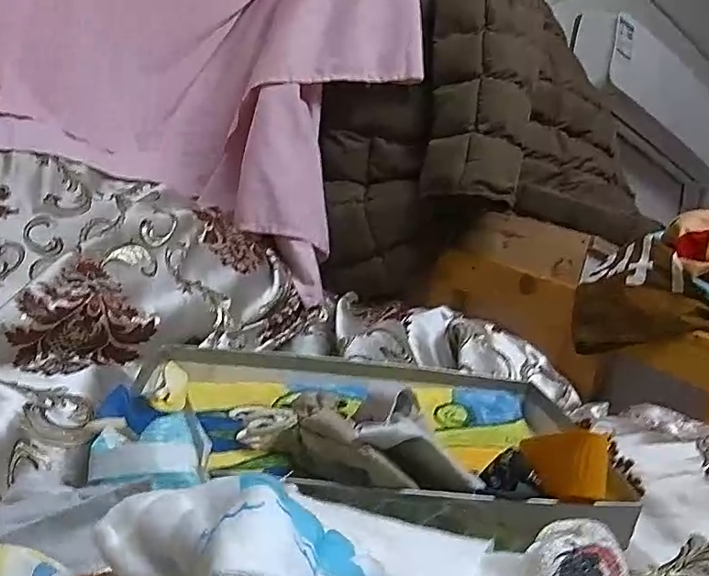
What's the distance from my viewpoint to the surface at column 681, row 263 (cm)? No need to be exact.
69
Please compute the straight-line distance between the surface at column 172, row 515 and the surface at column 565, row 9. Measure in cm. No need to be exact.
199
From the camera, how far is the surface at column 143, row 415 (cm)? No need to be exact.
48
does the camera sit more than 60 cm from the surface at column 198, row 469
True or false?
False
